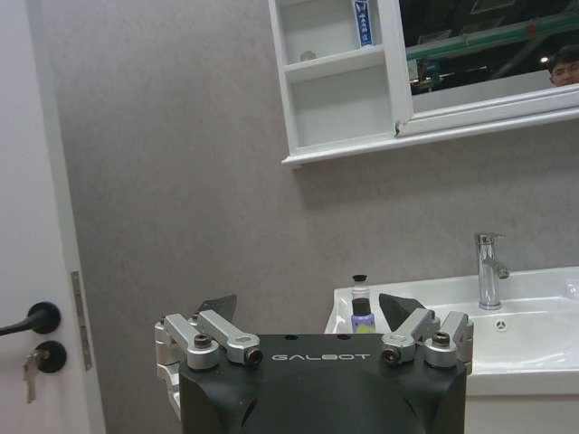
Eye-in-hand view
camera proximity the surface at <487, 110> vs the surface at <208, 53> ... The surface at <487, 110>.
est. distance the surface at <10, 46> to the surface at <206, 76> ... 64.6 centimeters.
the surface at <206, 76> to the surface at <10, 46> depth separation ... 59.9 centimeters.
